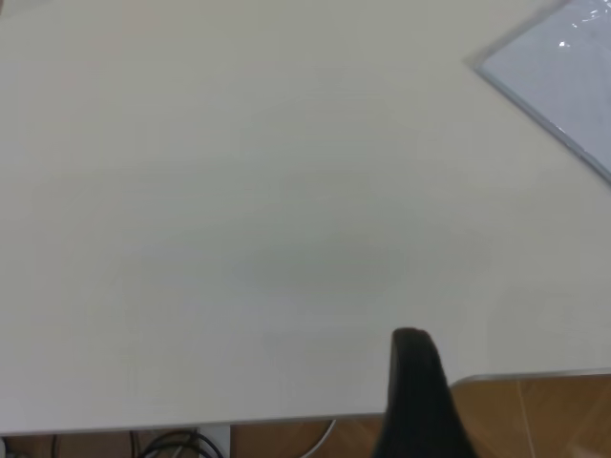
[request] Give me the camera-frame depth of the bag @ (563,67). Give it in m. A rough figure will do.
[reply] 0.59
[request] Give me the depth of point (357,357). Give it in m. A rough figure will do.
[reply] 0.47
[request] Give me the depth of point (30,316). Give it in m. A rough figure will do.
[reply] 0.48
